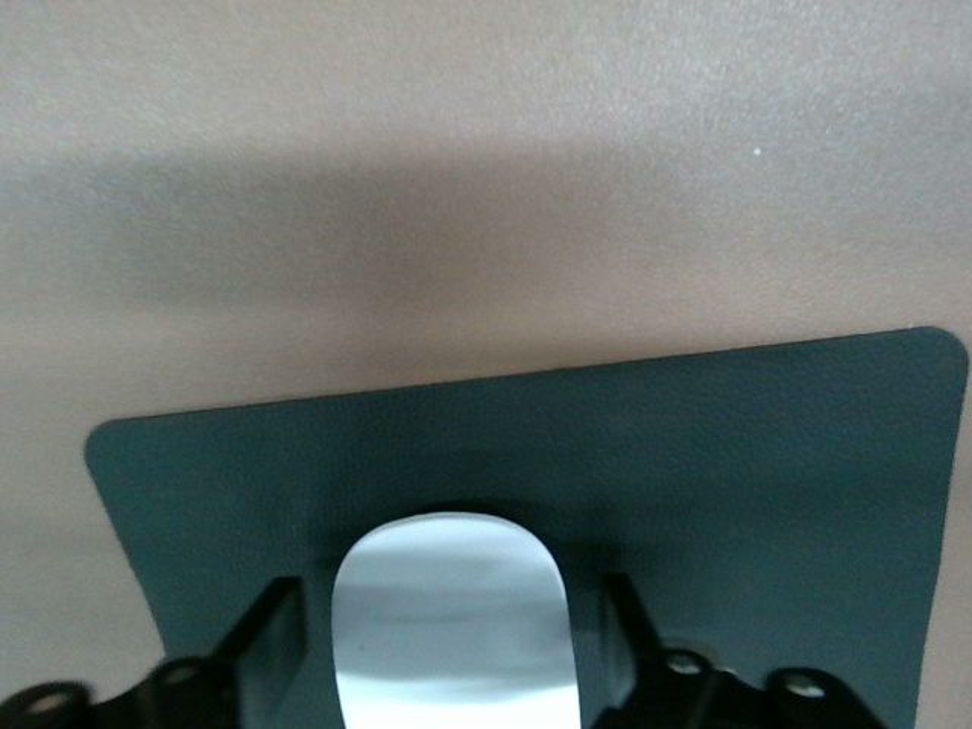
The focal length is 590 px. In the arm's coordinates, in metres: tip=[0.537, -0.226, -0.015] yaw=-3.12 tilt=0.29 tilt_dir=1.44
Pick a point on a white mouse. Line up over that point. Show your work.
White mouse: pixel (451, 629)
Spot straight below the gripper: (453, 593)
Error right in the image ≈ 0.000 m
Error up in the image ≈ -0.002 m
Image right, in the arm's axes = (cos(yaw), sin(yaw)) = (cos(-3.12), sin(-3.12)) = (-1.000, -0.022)
Image up, in the arm's axes = (-sin(yaw), cos(yaw)) = (0.022, -1.000)
Move = error right × image right + error up × image up = 0.000 × (-1.000, -0.022) + (-0.002) × (0.022, -1.000) = (0.000, 0.002) m
New position = tip + move = (0.537, -0.226) + (0.000, 0.002) = (0.537, -0.224) m
Distance to move = √(0.000² + 0.002²) = 0.002 m
Lined up to begin with (within 0.02 m)? 0.002 < 0.02, so yes
